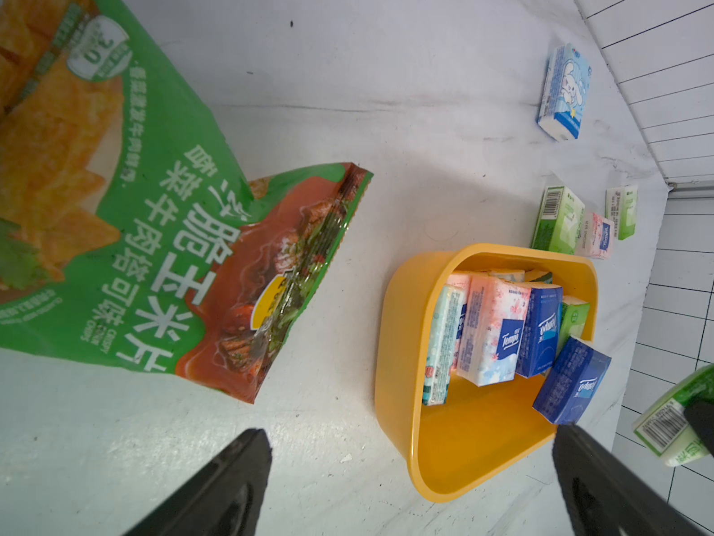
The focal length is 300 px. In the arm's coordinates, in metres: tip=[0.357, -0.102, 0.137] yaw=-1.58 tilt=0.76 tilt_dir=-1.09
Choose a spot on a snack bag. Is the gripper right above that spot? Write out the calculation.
Snack bag: pixel (137, 262)
Spot straight below the gripper: (290, 342)
Gap right in the image ≈ -0.059 m
Gap up in the image ≈ 0.050 m
Image right, in the arm's axes = (cos(yaw), sin(yaw)) = (cos(-1.58), sin(-1.58)) = (-0.009, -1.000)
Image up, in the arm's axes = (-sin(yaw), cos(yaw)) = (1.000, -0.009)
Move = gap right * image right + gap up * image up = -0.059 * (-0.009, -1.000) + 0.050 * (1.000, -0.009) = (0.051, 0.059) m
Goal = tip + move = (0.357, -0.102) + (0.051, 0.059) = (0.408, -0.043) m
Length of the move = sqrt(0.051^2 + 0.059^2) = 0.078 m
Lined up (within 0.02 m)? 0.078 >= 0.02, so no
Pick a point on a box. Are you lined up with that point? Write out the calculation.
Box: pixel (575, 377)
Spot straight below the gripper: (290, 342)
Gap right in the image ≈ 0.224 m
Gap up in the image ≈ -0.065 m
Image right, in the arm's axes = (cos(yaw), sin(yaw)) = (cos(-1.58), sin(-1.58)) = (-0.009, -1.000)
Image up, in the arm's axes = (-sin(yaw), cos(yaw)) = (1.000, -0.009)
Move = gap right * image right + gap up * image up = 0.224 * (-0.009, -1.000) + (-0.065) * (1.000, -0.009) = (-0.067, -0.223) m
Goal = tip + move = (0.357, -0.102) + (-0.067, -0.223) = (0.290, -0.325) m
Length of the move = sqrt((-0.067)^2 + (-0.223)^2) = 0.233 m
Lined up (within 0.02 m)? 0.233 >= 0.02, so no
